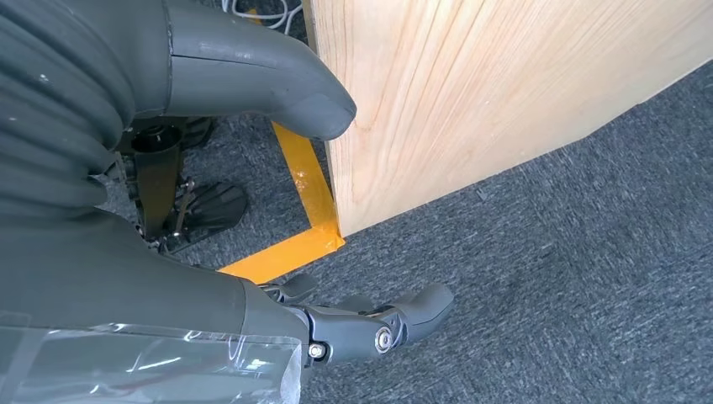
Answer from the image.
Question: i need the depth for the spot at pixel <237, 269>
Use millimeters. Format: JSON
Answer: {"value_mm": 749}

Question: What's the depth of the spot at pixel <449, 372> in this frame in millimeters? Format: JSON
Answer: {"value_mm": 723}

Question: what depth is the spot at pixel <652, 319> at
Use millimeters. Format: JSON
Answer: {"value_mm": 761}

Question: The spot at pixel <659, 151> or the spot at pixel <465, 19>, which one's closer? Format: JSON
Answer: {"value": "spot at pixel <465, 19>"}

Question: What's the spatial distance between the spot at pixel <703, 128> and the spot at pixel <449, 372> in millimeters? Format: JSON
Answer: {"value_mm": 863}

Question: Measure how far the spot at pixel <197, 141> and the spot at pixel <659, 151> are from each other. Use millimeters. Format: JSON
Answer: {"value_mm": 1079}

